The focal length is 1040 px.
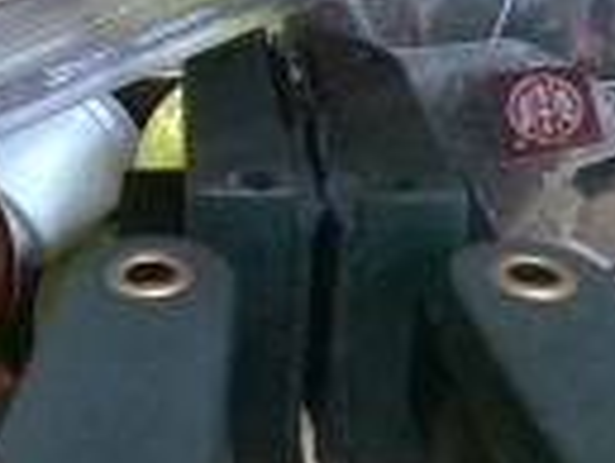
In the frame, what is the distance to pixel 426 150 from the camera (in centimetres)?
9.4

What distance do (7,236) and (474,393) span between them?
0.450 ft

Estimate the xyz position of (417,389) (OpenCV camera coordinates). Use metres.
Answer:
(0.009, 0.013, 0.090)

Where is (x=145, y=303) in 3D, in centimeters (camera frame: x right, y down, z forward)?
(-1.2, 0.5, 7.5)

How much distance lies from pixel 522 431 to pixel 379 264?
0.078 ft

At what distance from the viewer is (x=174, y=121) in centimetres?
19.2

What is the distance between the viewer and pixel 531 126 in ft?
0.722

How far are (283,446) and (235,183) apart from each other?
23 millimetres

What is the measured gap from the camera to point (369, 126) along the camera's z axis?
9.8cm

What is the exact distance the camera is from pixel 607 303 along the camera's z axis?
0.079 meters

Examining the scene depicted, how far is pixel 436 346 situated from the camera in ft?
0.277

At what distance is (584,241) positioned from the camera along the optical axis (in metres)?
0.238

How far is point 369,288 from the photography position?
0.290ft

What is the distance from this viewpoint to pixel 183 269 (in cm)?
7.9

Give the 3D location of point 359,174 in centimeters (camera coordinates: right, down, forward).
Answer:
(0.4, -0.5, 9.0)
